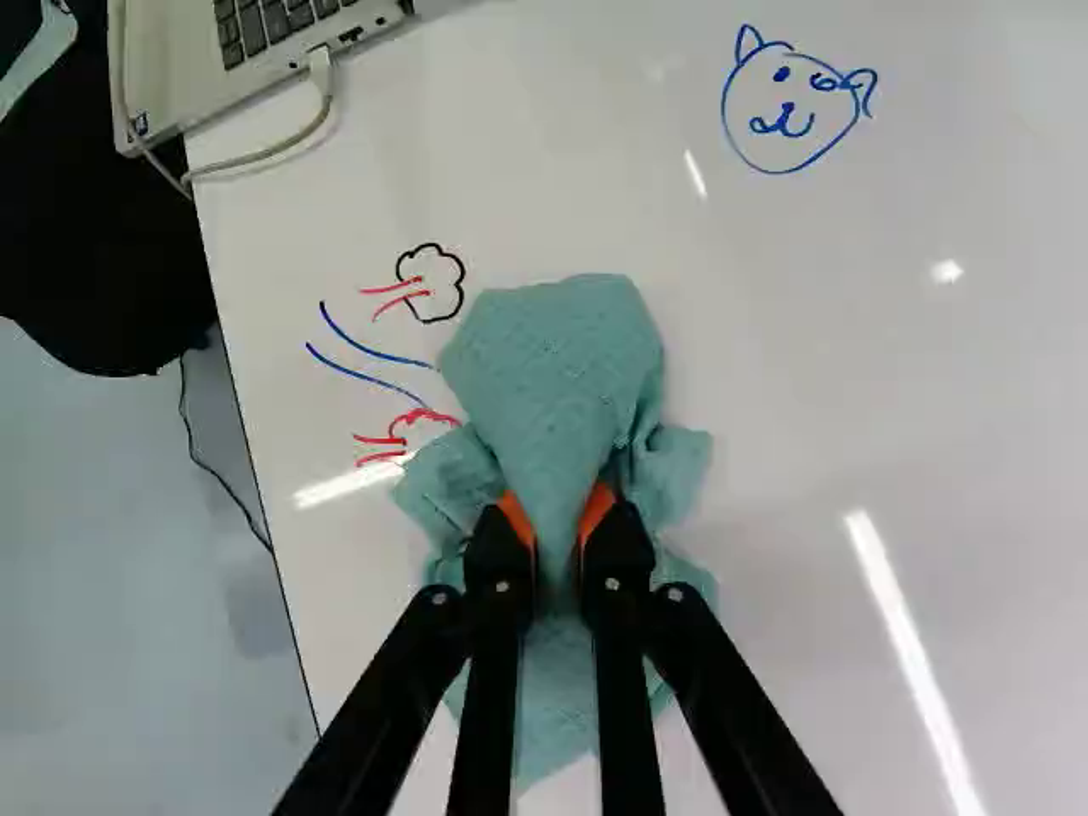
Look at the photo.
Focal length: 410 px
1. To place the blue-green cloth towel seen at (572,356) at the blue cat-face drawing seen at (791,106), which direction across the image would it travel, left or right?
right
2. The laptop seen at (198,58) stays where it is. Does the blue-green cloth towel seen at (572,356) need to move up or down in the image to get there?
up
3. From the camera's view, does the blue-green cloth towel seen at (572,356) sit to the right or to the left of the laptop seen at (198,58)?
right
